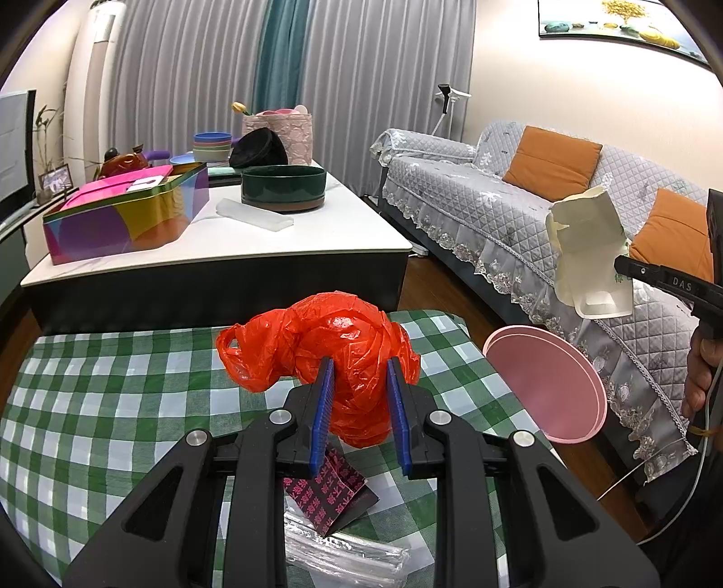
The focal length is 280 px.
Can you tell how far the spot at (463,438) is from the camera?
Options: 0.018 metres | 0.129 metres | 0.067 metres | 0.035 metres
0.067 metres

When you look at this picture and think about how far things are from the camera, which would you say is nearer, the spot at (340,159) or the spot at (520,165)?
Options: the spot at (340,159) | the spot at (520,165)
the spot at (520,165)

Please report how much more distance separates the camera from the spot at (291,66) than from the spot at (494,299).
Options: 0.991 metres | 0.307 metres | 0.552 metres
0.552 metres

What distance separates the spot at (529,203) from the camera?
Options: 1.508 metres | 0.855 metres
0.855 metres

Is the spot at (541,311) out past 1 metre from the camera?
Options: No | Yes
No

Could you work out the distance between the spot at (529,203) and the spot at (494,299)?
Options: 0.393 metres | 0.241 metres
0.393 metres

